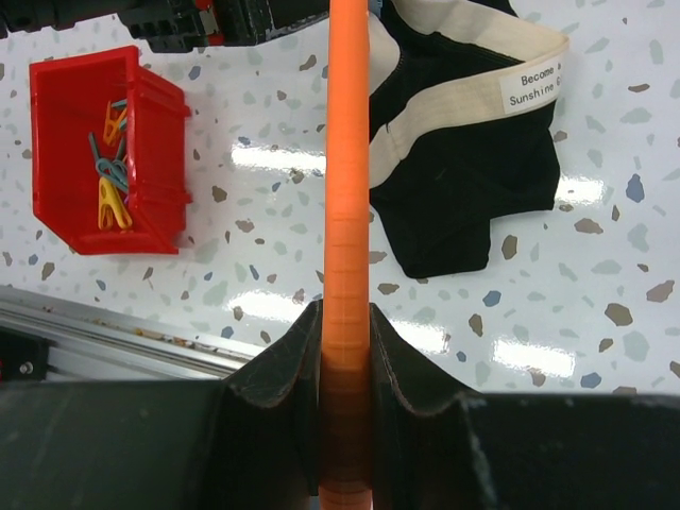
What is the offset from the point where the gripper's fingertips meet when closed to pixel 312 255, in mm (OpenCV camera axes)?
(-32, -23, 249)

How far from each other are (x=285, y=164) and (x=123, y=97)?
196mm

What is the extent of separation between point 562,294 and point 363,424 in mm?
299

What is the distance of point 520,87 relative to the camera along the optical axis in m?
0.31

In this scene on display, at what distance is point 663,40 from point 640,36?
0.054 ft

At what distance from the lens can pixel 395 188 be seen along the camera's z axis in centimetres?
35.5

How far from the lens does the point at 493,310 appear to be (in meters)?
0.36

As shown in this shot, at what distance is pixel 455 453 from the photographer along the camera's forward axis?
1.52 inches

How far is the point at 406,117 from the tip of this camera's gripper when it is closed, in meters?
0.23

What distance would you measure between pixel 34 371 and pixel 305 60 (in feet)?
1.52

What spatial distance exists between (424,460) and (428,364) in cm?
4.4

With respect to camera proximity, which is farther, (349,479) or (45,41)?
(45,41)

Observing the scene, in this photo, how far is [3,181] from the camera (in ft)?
1.65

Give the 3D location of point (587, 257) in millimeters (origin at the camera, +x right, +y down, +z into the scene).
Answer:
(193, -3, 335)

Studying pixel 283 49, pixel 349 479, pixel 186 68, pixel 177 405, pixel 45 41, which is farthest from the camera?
pixel 45 41

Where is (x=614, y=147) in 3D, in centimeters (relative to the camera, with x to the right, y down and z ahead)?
(21.1, -9.1, 32.8)

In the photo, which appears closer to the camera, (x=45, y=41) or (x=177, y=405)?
(x=177, y=405)

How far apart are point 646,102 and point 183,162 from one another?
0.42 m

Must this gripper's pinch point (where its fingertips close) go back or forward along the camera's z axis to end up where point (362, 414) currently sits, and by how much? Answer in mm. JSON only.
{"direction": "back", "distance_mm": 52}

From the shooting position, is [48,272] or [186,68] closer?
[186,68]

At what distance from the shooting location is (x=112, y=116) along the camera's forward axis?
44.4cm

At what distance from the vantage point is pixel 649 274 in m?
0.32

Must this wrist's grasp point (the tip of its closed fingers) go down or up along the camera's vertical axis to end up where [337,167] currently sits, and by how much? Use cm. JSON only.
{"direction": "up", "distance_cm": 4.1}

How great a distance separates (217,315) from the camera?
42.8 cm

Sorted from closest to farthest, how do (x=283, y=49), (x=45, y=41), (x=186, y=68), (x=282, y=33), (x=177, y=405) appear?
(x=177, y=405), (x=282, y=33), (x=283, y=49), (x=186, y=68), (x=45, y=41)

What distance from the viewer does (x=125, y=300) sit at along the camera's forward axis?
0.46m

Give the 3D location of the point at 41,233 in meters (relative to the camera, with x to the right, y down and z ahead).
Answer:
(-0.362, -0.033, 0.488)
